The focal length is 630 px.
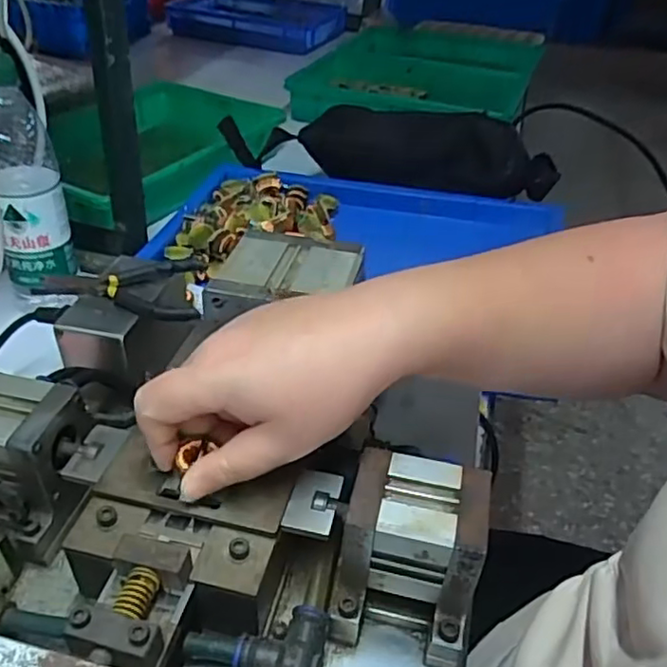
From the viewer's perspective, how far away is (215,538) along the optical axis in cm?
30.3

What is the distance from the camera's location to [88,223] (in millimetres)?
702

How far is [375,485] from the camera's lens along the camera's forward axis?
31.0 cm

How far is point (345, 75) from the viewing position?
1.184 metres

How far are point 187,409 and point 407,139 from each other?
0.606 metres

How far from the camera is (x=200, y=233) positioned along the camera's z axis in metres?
0.673

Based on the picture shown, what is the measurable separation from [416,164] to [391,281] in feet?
1.673

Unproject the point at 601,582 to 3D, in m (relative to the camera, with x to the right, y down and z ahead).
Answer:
(0.139, 0.130, 0.325)

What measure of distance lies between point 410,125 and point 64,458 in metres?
0.626

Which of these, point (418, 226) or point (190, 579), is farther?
point (418, 226)

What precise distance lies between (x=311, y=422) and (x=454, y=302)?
0.094 metres

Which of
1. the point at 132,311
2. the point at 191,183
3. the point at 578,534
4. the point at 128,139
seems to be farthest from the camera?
the point at 578,534

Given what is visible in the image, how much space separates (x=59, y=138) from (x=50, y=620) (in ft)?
2.297

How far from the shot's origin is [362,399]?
0.990 ft

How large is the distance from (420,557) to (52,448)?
203 mm

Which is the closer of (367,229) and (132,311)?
(132,311)

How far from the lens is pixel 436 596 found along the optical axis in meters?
0.305

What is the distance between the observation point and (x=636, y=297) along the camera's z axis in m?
0.356

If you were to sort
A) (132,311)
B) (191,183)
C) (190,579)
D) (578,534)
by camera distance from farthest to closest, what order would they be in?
(578,534) → (191,183) → (132,311) → (190,579)

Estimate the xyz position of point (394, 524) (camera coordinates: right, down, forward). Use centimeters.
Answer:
(2.8, 8.9, 28.7)

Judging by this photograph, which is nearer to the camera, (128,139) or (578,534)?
(128,139)

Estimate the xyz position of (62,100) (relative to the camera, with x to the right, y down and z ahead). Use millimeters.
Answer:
(-360, -306, 853)

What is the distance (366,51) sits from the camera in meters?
1.270
